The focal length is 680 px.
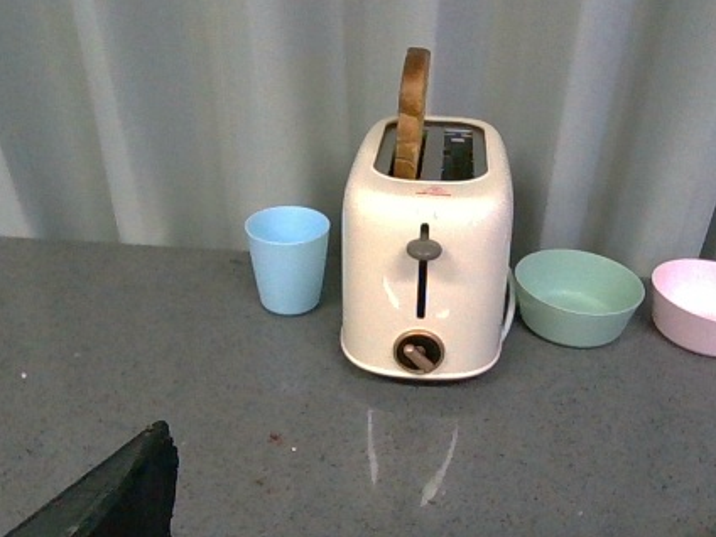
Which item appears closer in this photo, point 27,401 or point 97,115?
point 27,401

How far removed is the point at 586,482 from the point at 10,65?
2.212 feet

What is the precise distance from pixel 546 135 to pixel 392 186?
0.254m

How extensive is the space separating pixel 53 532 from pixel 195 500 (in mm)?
402

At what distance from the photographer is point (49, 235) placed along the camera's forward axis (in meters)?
0.806

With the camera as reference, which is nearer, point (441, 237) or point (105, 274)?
point (441, 237)

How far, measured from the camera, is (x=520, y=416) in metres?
0.527

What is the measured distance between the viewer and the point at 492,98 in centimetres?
68.7

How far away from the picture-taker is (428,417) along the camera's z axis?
524 millimetres

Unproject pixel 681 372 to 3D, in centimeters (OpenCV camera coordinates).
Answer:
(28.7, 9.2, 57.9)

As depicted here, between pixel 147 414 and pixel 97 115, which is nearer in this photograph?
pixel 147 414

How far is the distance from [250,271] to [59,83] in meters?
0.277

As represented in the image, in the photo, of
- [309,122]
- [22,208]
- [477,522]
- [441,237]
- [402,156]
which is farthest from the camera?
[22,208]

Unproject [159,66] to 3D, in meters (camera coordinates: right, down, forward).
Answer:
(-0.198, -0.201, 0.694)

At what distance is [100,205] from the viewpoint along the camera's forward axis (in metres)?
0.793

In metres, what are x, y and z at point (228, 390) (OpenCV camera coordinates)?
(-0.105, 0.101, 0.553)

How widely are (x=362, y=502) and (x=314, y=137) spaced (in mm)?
395

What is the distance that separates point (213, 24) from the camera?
0.662 meters

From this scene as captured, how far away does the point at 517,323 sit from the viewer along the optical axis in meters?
0.645

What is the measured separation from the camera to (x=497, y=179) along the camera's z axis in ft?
1.652

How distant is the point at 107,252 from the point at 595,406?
0.546 m

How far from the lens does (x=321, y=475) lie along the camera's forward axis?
1.536 feet

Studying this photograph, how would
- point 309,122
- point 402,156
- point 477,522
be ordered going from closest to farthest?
point 477,522, point 402,156, point 309,122
